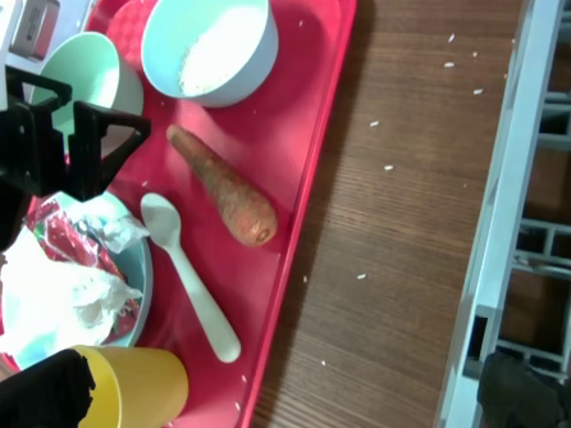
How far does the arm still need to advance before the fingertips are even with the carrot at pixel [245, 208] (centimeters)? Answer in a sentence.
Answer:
Counting only the direction the gripper points, the carrot at pixel [245, 208] is ahead of the jaw tips by 19.8 cm.
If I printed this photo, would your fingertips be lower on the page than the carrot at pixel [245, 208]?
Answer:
Yes.
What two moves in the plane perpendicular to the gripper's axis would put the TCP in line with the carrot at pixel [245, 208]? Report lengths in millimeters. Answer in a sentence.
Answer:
Move the gripper 28 mm to the left and 43 mm down.
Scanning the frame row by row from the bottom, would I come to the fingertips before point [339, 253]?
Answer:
Yes.
